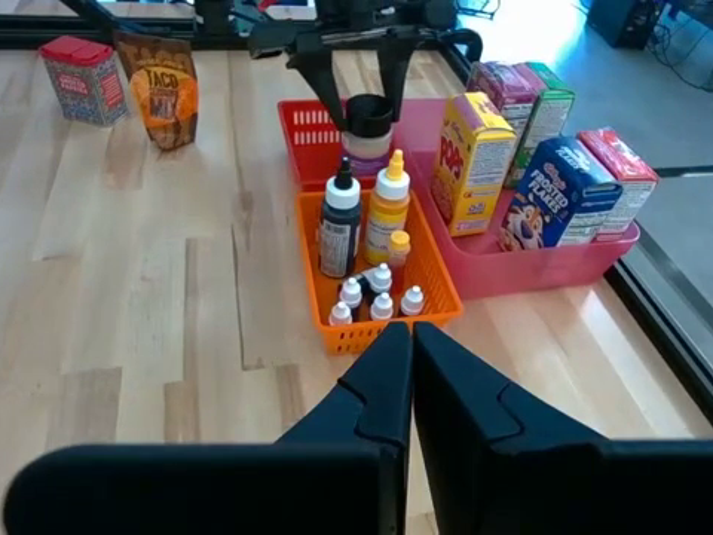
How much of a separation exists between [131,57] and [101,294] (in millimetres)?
257

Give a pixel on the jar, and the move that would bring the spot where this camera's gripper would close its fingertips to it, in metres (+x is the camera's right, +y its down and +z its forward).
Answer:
(366, 131), offset (-0.005, -0.143, 0.334)

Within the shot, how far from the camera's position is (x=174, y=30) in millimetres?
739

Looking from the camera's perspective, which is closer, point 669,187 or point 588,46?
point 669,187

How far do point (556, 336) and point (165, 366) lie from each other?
13.01 inches

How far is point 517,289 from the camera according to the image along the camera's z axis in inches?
17.64

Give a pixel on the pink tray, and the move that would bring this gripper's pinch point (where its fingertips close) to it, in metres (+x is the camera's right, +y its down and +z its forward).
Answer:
(554, 265), offset (0.165, -0.020, 0.319)

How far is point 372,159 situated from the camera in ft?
1.51

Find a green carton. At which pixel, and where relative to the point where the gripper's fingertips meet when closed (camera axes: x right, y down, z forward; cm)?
(544, 91), offset (17.4, -19.4, 36.5)

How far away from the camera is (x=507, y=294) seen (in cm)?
45.2

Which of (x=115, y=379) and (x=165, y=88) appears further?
(x=165, y=88)

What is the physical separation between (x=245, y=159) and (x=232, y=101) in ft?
0.42

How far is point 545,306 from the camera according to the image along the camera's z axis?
44.8 cm

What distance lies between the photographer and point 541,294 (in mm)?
458

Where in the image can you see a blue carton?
(557,190)

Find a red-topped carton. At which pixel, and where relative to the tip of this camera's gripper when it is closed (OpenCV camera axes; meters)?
(618, 167), offset (0.204, -0.102, 0.282)

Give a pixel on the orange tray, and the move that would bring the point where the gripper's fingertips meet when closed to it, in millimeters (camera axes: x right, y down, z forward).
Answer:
(430, 309), offset (46, 17, 287)

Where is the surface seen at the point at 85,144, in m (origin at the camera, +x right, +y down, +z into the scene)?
(-0.306, -0.139, 0.552)

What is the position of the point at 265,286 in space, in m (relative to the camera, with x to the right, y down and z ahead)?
(-0.082, 0.017, 0.439)

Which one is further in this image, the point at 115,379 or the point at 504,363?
the point at 504,363

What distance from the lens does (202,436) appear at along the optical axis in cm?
34.4

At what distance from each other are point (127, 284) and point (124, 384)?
9.9cm

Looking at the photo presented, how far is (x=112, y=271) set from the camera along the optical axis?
0.43m
